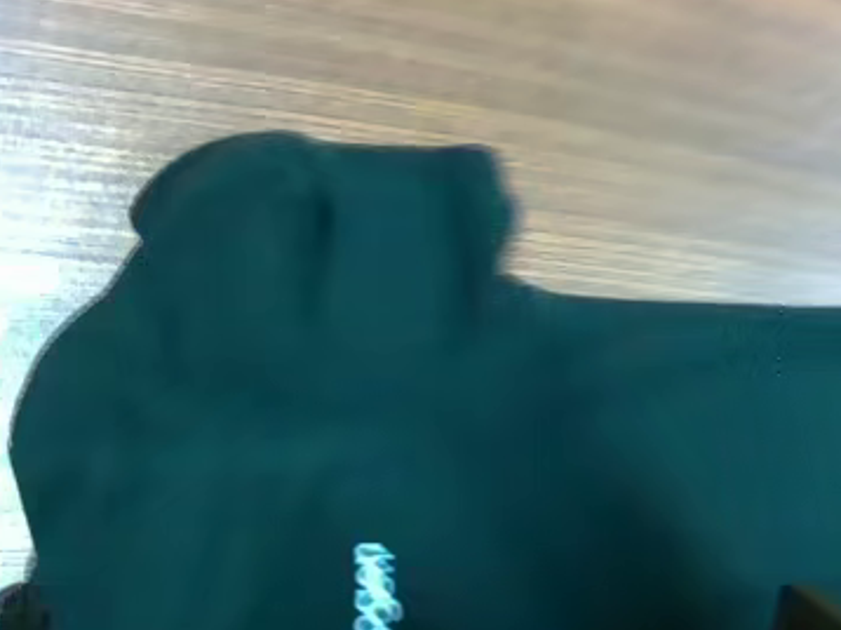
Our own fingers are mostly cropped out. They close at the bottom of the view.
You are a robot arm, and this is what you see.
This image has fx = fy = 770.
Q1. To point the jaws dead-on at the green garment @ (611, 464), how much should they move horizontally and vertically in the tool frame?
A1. Move the gripper 7.4 cm to the right and 9.3 cm down.

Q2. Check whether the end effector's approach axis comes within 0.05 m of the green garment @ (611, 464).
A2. no

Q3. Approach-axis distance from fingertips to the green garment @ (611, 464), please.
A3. The green garment @ (611, 464): 17.0 cm.

